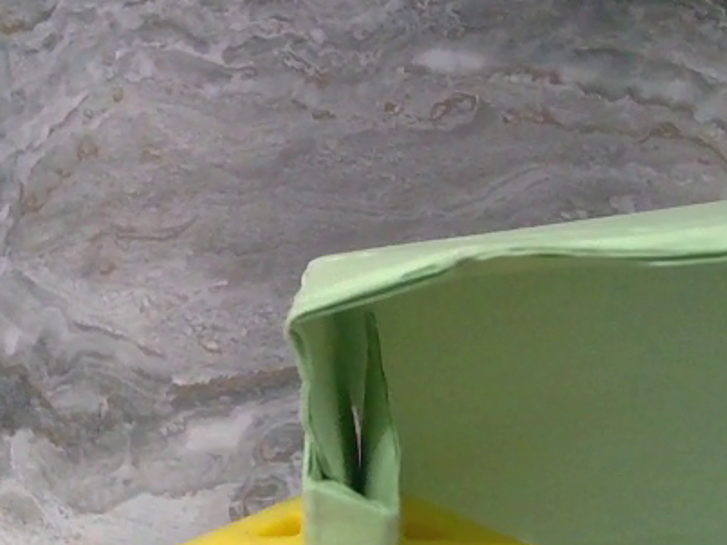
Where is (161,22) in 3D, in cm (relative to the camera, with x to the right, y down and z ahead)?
(-11.3, -14.0, 39.0)

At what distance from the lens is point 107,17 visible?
0.406 m

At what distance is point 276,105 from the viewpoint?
348mm

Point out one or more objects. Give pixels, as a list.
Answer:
- broad green panel (655, 414)
- doubled-over side wall (352, 538)

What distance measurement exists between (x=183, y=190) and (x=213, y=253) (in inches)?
1.60

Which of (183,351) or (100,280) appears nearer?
(183,351)

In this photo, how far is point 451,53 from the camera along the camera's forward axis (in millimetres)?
324

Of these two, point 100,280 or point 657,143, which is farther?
point 100,280

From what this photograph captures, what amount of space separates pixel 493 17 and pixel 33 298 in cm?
27.0

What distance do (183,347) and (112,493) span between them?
0.073m

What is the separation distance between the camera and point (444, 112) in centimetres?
31.7

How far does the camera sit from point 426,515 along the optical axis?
0.082 meters

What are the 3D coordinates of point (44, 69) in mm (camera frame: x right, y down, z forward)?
(-190, -120, 411)

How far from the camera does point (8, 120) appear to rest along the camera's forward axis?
41.0 cm

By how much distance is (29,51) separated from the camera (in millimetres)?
420

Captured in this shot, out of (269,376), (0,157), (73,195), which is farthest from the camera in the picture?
(0,157)

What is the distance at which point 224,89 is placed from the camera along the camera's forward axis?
362mm

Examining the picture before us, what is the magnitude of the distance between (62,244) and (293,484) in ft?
0.599
